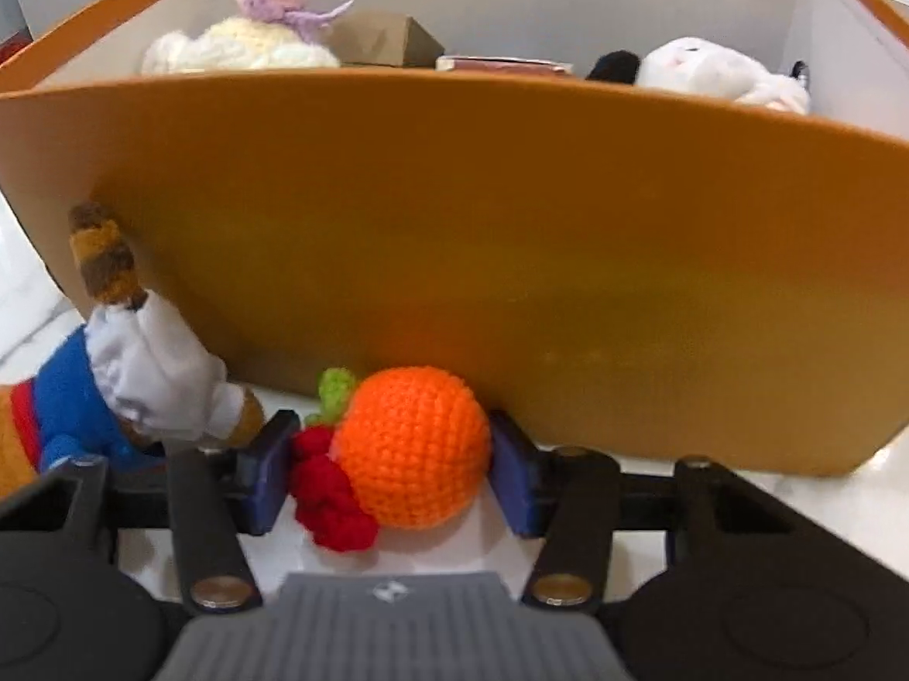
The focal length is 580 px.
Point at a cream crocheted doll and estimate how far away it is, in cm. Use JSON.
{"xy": [271, 32], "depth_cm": 21.0}
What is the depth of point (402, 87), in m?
0.096
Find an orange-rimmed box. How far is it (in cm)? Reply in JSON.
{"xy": [645, 272], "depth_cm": 10.9}
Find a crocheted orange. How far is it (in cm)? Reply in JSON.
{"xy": [413, 433], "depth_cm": 11.3}
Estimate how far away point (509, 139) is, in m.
0.097
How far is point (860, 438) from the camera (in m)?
0.125
